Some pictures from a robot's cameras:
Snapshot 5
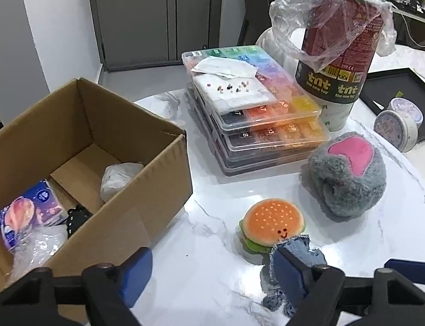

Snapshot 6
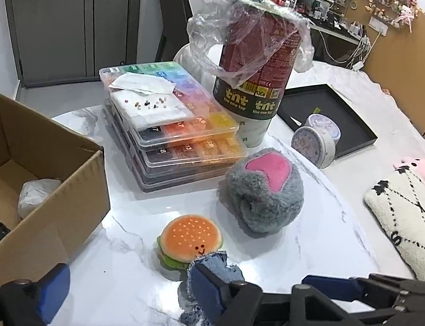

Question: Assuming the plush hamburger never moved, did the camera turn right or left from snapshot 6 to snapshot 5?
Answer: Left

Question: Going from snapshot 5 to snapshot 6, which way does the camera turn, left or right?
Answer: Right

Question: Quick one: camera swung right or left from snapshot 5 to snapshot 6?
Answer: Right

